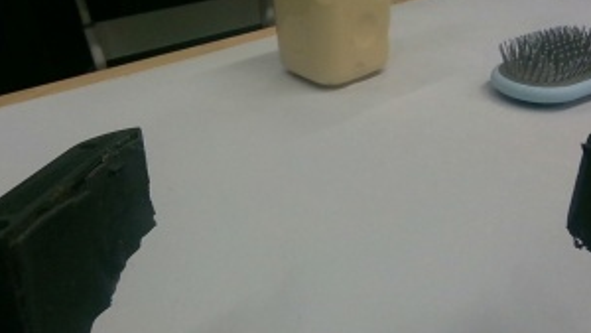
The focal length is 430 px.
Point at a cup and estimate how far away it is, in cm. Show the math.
Position in the image: (331, 10)
Edges: (274, 12), (389, 12)
Size in the image = 389 − 274 = 115 px
Actual size ≈ 10.0 cm
Distance from the camera = focal length × actual size ÷ size in the image = 430 × 10.0 ÷ 115 = 37.4 cm
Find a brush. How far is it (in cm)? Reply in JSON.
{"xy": [570, 64], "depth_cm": 32.7}
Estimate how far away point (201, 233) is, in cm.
22.4
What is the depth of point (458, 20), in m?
0.539
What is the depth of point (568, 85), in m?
0.322
